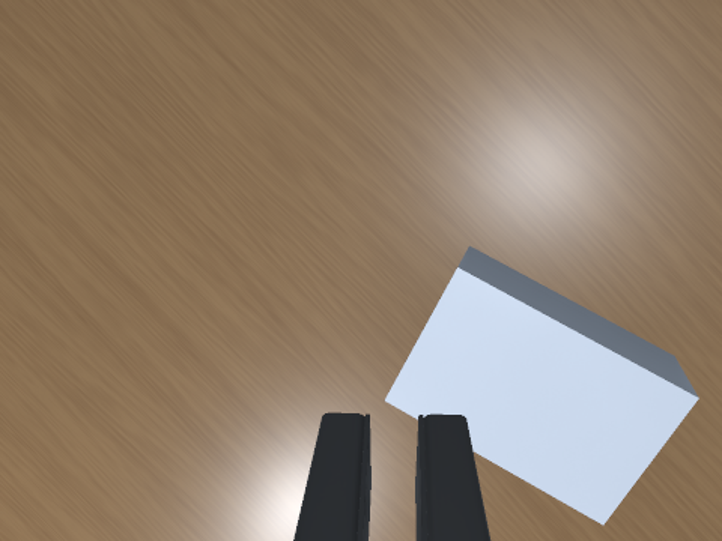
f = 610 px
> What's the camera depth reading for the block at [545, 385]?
The picture puts the block at [545, 385] at a depth of 18 centimetres.
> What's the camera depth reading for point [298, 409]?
The picture puts point [298, 409] at a depth of 25 centimetres.
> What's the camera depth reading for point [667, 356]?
The picture puts point [667, 356] at a depth of 20 centimetres.
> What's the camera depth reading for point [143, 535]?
The picture puts point [143, 535] at a depth of 29 centimetres.
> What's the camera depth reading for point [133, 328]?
The picture puts point [133, 328] at a depth of 26 centimetres.
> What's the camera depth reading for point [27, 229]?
The picture puts point [27, 229] at a depth of 26 centimetres.
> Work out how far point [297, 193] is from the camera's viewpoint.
Looking through the camera, point [297, 193] is about 23 centimetres away.
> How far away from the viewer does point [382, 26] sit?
The camera is separated from point [382, 26] by 20 centimetres.
